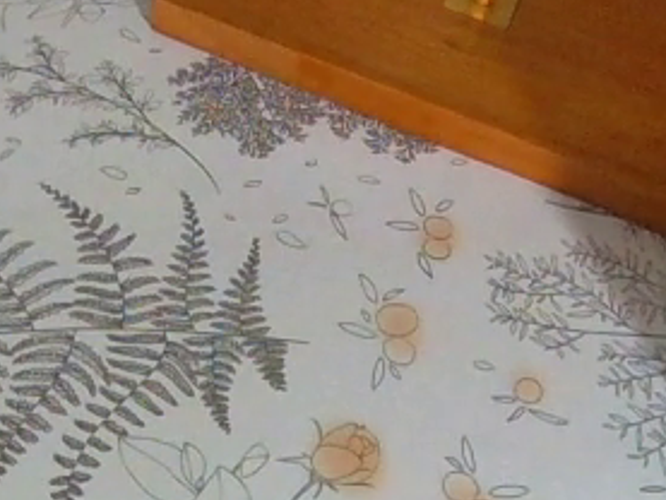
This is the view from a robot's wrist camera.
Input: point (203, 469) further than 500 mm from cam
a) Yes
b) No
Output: b
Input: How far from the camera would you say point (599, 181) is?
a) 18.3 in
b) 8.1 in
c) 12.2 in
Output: c
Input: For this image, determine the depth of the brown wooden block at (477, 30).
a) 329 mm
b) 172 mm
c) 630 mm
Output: a
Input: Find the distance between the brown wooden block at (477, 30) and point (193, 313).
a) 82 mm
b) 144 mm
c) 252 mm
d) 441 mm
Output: b
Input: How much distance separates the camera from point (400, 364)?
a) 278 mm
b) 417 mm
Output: a
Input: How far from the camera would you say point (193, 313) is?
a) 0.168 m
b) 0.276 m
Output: b
